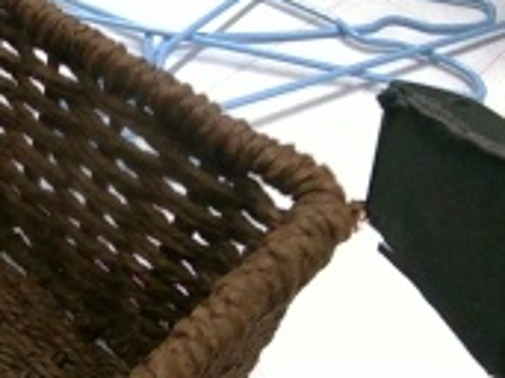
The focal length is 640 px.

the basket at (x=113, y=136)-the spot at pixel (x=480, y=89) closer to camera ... The basket at (x=113, y=136).
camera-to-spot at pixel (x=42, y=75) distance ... 176 mm.
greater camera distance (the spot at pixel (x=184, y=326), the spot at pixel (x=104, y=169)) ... The spot at pixel (x=104, y=169).
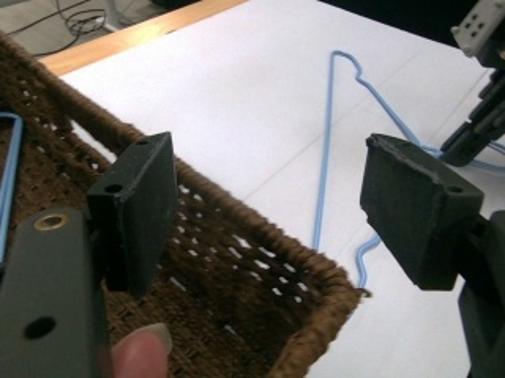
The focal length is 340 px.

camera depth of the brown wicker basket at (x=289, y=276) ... 147 mm.
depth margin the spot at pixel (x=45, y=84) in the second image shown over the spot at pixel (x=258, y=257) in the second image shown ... 68 mm.
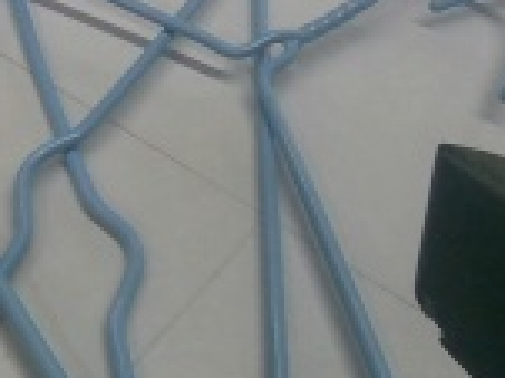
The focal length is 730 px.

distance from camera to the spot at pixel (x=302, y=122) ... 228 mm.
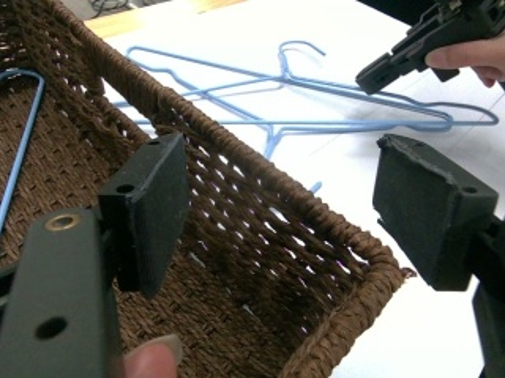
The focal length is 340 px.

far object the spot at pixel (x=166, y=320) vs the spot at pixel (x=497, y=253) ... The spot at pixel (x=166, y=320).
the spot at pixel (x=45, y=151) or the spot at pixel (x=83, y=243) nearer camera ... The spot at pixel (x=83, y=243).
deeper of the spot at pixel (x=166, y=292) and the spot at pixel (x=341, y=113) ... The spot at pixel (x=341, y=113).
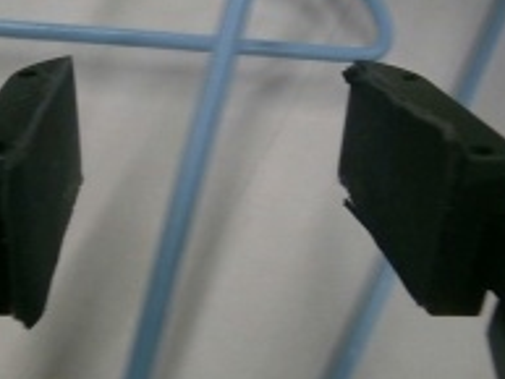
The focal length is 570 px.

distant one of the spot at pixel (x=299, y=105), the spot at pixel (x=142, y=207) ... The spot at pixel (x=299, y=105).
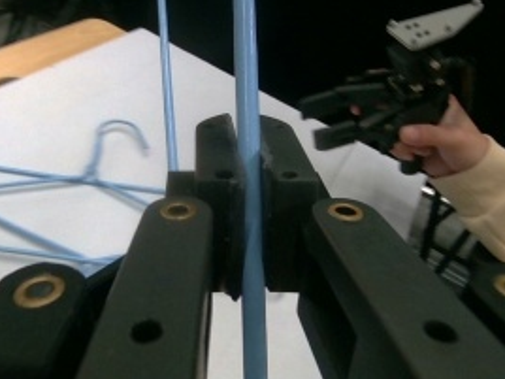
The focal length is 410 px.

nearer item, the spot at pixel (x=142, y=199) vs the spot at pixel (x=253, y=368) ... The spot at pixel (x=253, y=368).
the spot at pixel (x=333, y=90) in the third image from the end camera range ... 407 mm.
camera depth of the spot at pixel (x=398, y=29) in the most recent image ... 403 mm.
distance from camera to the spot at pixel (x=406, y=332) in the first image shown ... 262 mm.
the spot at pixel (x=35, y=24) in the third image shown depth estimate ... 241 mm.
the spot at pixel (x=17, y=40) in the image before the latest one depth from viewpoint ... 147 mm.
